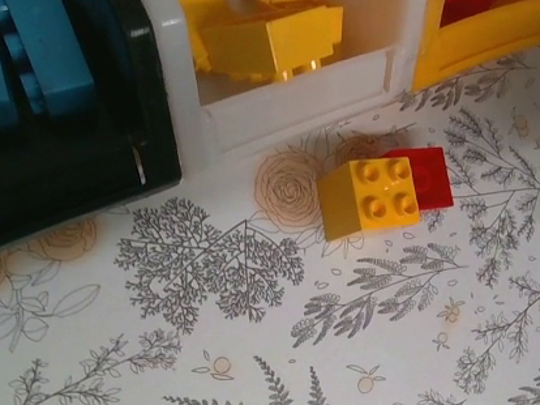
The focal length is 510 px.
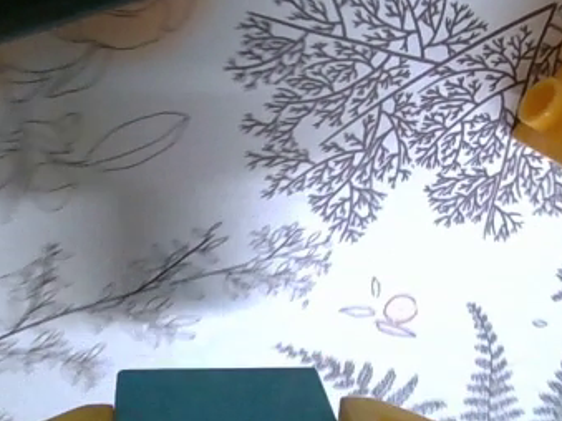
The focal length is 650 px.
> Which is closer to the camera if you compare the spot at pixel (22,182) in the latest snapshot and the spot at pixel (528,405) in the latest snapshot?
The spot at pixel (22,182) in the latest snapshot is closer.
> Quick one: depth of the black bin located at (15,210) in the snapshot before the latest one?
About 0.182m from the camera.
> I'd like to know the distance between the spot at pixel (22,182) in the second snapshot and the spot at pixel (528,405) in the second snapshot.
Roughly 0.128m.
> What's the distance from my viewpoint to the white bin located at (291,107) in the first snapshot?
Close to 0.220m.
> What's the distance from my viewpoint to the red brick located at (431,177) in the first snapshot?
Roughly 0.256m from the viewpoint.
